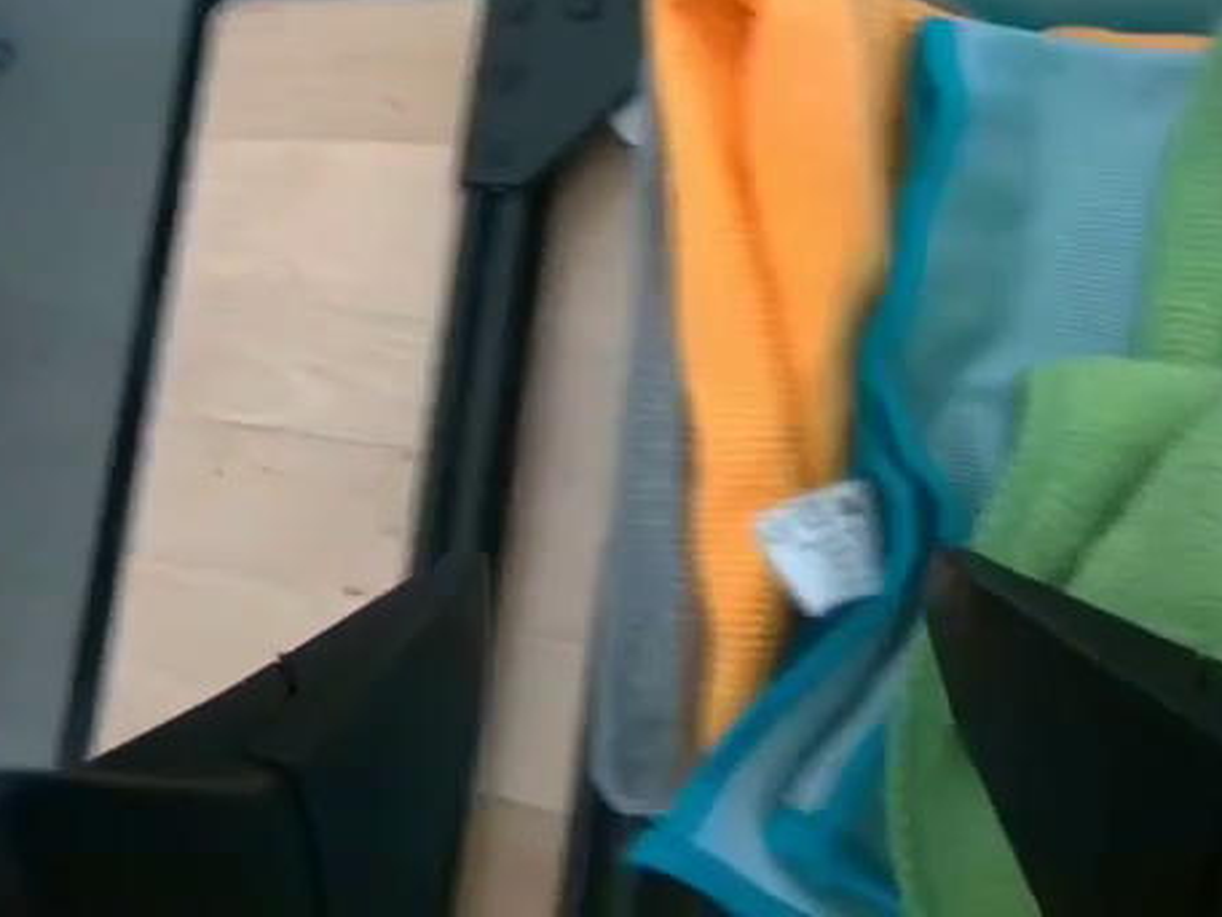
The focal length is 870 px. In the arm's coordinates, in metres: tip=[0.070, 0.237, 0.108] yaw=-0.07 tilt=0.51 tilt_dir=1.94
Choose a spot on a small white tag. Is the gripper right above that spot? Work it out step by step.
Small white tag: pixel (824, 542)
Going straight down, the gripper lands at: (747, 580)
Gap right in the image ~ 0.013 m
Gap up in the image ~ 0.006 m
Image right, in the arm's axes = (cos(yaw), sin(yaw)) = (cos(-0.07), sin(-0.07)) = (0.998, -0.070)
Image up, in the arm's axes = (-sin(yaw), cos(yaw)) = (0.070, 0.998)
Move = gap right * image right + gap up * image up = 0.013 * (0.998, -0.070) + 0.006 * (0.070, 0.998) = (0.013, 0.005) m
Target = tip + move = (0.070, 0.237) + (0.013, 0.005) = (0.083, 0.242) m
Distance to move = sqrt(0.013**2 + 0.005**2) = 0.014 m
Lined up (within 0.02 m)? 0.014 < 0.02, so yes
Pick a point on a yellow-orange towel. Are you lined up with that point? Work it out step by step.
Yellow-orange towel: pixel (749, 301)
Going straight down, the gripper lands at: (747, 580)
Gap right in the image ~ 0.002 m
Gap up in the image ~ 0.047 m
Image right, in the arm's axes = (cos(yaw), sin(yaw)) = (cos(-0.07), sin(-0.07)) = (0.998, -0.070)
Image up, in the arm's axes = (-sin(yaw), cos(yaw)) = (0.070, 0.998)
Move = gap right * image right + gap up * image up = 0.002 * (0.998, -0.070) + 0.047 * (0.070, 0.998) = (0.005, 0.047) m
Target = tip + move = (0.070, 0.237) + (0.005, 0.047) = (0.075, 0.284) m
Distance to move = sqrt(0.005**2 + 0.047**2) = 0.047 m
Lined up (within 0.02 m)? 0.047 >= 0.02, so no
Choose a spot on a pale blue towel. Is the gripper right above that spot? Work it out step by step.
Pale blue towel: pixel (1043, 194)
Going straight down, the gripper lands at: (747, 580)
Gap right in the image ~ 0.056 m
Gap up in the image ~ 0.073 m
Image right, in the arm's axes = (cos(yaw), sin(yaw)) = (cos(-0.07), sin(-0.07)) = (0.998, -0.070)
Image up, in the arm's axes = (-sin(yaw), cos(yaw)) = (0.070, 0.998)
Move = gap right * image right + gap up * image up = 0.056 * (0.998, -0.070) + 0.073 * (0.070, 0.998) = (0.061, 0.069) m
Target = tip + move = (0.070, 0.237) + (0.061, 0.069) = (0.131, 0.306) m
Distance to move = sqrt(0.061**2 + 0.069**2) = 0.092 m
Lined up (within 0.02 m)? 0.092 >= 0.02, so no
